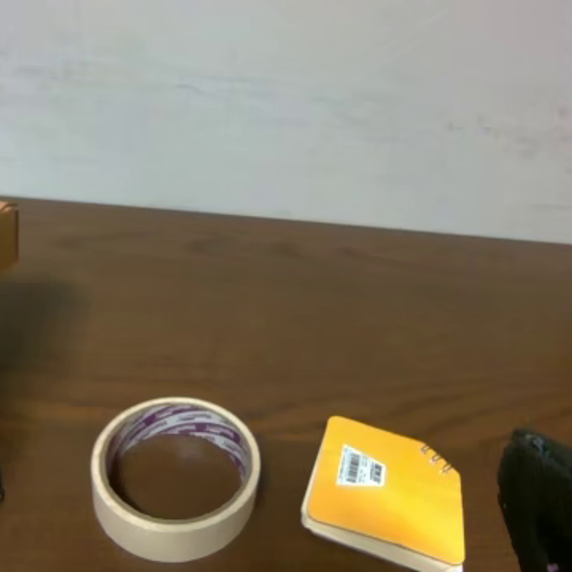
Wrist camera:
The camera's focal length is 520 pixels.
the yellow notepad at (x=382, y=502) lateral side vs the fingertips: right
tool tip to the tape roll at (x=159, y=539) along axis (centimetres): 9.8
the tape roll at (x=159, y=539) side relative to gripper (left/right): left
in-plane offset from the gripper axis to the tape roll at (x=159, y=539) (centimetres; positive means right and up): -4.1, -13.9
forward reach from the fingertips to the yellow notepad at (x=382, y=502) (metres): 0.129
